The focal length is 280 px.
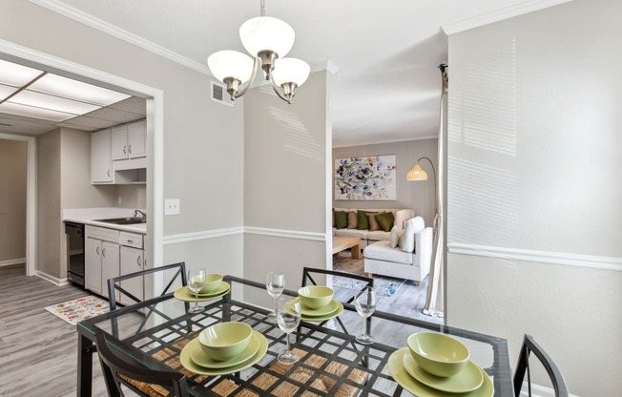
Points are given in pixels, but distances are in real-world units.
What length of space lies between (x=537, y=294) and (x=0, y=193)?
24.3ft

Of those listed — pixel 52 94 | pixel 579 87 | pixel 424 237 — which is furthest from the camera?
pixel 424 237

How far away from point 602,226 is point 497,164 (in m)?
0.61

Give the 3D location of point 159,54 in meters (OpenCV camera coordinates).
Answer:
(-1.22, -1.16, 2.30)

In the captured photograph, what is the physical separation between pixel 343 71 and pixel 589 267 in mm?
2319

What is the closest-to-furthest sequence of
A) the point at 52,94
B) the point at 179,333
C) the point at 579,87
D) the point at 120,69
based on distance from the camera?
the point at 179,333 → the point at 579,87 → the point at 120,69 → the point at 52,94

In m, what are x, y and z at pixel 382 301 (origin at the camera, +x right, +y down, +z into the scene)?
(0.85, 1.22, 3.39)

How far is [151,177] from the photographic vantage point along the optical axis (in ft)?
7.55

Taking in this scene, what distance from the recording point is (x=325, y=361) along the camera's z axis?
1.10 meters

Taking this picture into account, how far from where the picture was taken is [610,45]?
156 cm

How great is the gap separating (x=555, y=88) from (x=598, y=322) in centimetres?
135

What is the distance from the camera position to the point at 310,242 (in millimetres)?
2645

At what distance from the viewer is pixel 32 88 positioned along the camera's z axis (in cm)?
262

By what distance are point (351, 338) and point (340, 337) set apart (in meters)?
0.05

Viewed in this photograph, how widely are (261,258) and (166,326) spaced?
5.24 ft

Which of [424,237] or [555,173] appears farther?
[424,237]

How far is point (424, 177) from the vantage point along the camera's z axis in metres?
4.97

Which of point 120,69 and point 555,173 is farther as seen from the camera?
point 120,69

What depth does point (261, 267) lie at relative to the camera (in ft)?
9.61

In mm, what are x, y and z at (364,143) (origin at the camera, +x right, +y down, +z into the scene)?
(1284, -1306, 6777)

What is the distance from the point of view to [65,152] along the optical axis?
13.2 ft

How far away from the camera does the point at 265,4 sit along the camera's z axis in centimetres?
173

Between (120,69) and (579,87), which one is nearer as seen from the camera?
(579,87)
